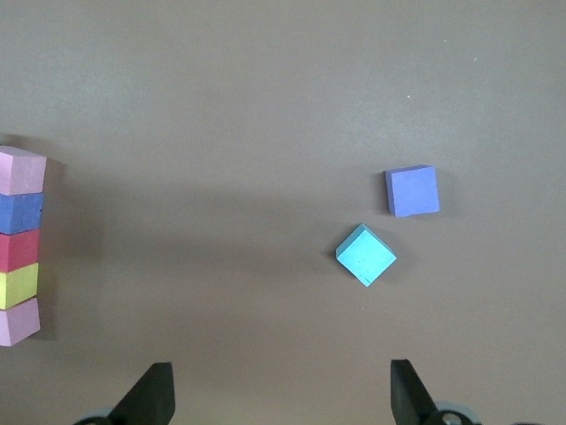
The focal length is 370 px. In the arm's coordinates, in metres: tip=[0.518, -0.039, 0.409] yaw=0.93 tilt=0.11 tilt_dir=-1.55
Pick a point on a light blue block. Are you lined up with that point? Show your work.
Light blue block: at (364, 253)
Going straight down, the gripper lands at: (321, 220)
Error right in the image: about 0.061 m
Error up in the image: about -0.038 m
Image right, in the arm's axes = (cos(yaw), sin(yaw)) = (cos(0.93), sin(0.93)) = (0.598, 0.802)
Image up, in the arm's axes = (-sin(yaw), cos(yaw)) = (-0.802, 0.598)
Move = error right * image right + error up * image up = 0.061 * (0.598, 0.802) + (-0.038) * (-0.802, 0.598) = (0.067, 0.026) m
New position = tip + move = (0.518, -0.039) + (0.067, 0.026) = (0.585, -0.013) m
Distance to move = sqrt(0.067^2 + 0.026^2) = 0.072 m
Lined up (within 0.02 m)? 0.072 >= 0.02, so no
